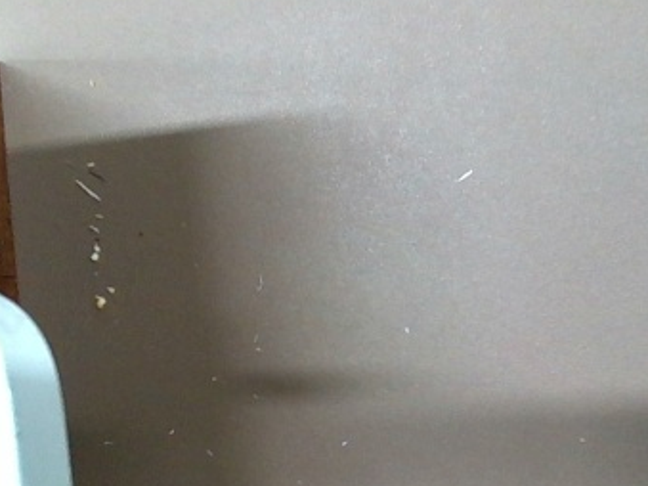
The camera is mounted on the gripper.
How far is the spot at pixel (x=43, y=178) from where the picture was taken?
29.3 centimeters or so.
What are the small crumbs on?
A plain grey-brown surface
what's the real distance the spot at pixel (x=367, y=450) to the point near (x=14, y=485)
They're about 16.9 centimeters apart.
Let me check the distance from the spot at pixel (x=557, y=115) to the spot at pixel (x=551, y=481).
approx 12.3 centimeters
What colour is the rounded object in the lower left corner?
It is a pale bluish white.
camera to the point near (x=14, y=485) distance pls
The camera is 10.6 centimeters from the point near (x=14, y=485).
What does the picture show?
A plain grey-brown surface with small pale crumbs and slivers scattered on it, a brown edge at the left and a rounded pale blue-white object in the lower left corner.
